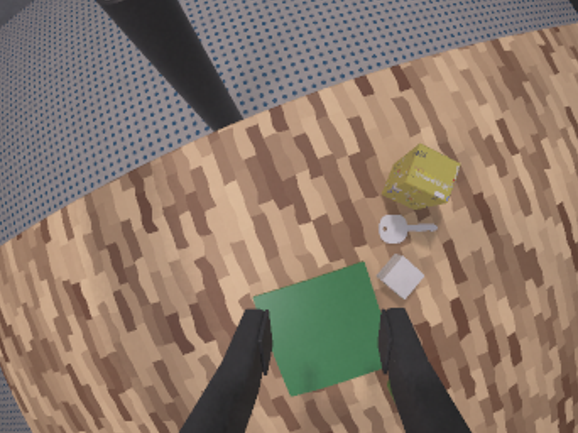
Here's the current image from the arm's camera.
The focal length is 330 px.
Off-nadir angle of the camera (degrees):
4
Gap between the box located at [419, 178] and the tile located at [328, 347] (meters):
0.059
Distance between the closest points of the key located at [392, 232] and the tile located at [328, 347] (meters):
0.024
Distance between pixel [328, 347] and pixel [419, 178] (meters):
0.163
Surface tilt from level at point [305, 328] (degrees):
0
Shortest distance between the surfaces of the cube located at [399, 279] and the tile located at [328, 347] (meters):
0.007
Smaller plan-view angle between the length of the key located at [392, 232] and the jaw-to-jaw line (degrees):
0
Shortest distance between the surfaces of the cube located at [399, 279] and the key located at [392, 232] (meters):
0.009
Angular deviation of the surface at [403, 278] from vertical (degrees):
90
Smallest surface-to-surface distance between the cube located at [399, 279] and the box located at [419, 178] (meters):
0.043
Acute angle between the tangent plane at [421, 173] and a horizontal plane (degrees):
1
